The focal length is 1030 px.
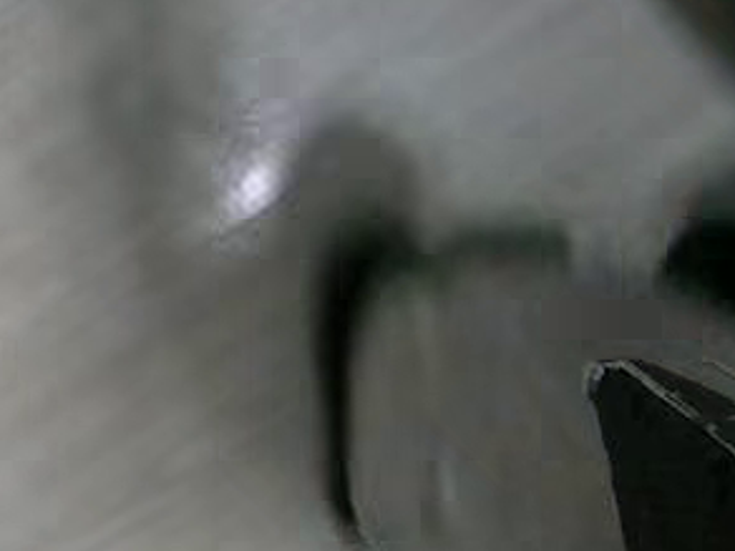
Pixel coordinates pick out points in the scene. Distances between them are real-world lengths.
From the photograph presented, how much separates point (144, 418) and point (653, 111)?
1.089 ft

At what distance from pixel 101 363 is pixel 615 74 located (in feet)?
1.074

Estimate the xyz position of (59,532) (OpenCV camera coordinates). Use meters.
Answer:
(-0.182, 0.152, 0.590)

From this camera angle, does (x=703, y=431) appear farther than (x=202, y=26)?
No

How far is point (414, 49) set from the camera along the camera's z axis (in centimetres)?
56.5

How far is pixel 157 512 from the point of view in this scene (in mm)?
595

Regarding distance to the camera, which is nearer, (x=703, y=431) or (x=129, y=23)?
(x=703, y=431)

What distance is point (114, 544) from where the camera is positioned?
23.46 inches

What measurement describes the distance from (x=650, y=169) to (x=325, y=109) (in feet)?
0.601

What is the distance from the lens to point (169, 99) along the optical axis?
1.813 feet

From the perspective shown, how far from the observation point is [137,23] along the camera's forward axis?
542 mm

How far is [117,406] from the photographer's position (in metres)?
0.581

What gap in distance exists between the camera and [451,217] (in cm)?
58.5

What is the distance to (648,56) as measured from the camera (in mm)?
580

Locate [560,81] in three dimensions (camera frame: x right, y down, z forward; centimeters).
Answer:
(10.3, -10.6, 57.8)

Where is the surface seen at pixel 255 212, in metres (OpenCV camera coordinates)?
(-0.063, -0.035, 0.571)

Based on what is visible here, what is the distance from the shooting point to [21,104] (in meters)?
0.542

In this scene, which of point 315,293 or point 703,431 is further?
point 315,293

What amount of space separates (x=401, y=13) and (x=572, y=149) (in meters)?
0.121

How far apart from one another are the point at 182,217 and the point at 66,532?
7.87 inches

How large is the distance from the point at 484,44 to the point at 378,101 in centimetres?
6.5
